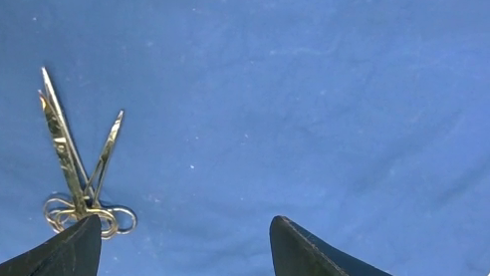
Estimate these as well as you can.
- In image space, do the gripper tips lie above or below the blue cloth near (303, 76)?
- below
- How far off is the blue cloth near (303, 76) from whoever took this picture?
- 26.3cm
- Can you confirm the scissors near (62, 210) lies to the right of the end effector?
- no
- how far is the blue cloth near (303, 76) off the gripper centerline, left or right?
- 7.8cm to the right
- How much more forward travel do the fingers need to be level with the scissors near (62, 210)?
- 10.9cm
